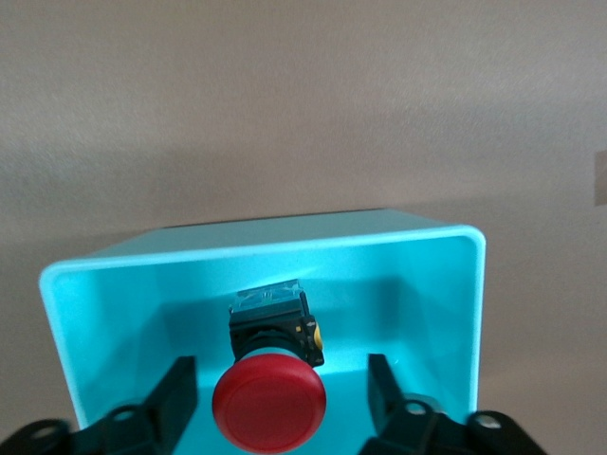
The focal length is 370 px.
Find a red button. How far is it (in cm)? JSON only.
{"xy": [268, 398], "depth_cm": 11.6}
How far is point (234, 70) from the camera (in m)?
0.167
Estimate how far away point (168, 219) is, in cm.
18.0
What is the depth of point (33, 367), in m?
0.193
